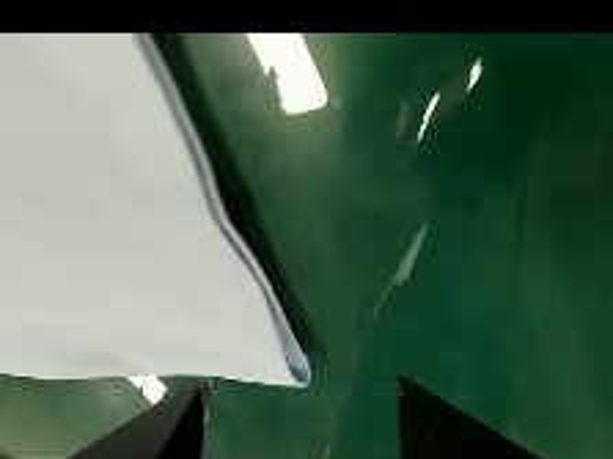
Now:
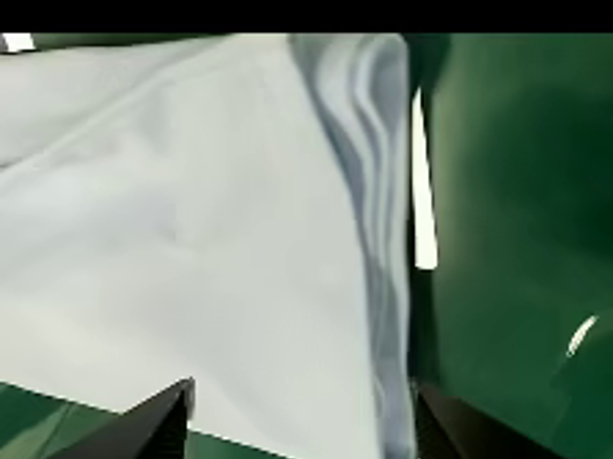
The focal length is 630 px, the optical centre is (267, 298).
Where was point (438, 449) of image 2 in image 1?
on the gripper
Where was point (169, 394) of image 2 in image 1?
on the gripper
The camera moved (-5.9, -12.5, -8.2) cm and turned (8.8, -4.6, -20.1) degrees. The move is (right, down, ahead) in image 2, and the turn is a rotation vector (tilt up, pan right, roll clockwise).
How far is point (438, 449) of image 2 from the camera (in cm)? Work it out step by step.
In image 1: it moves with the camera, so can't triangulate
Depth ≈ 14.2 cm
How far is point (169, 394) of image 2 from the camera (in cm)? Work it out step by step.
In image 1: it moves with the camera, so can't triangulate
Depth ≈ 15.5 cm
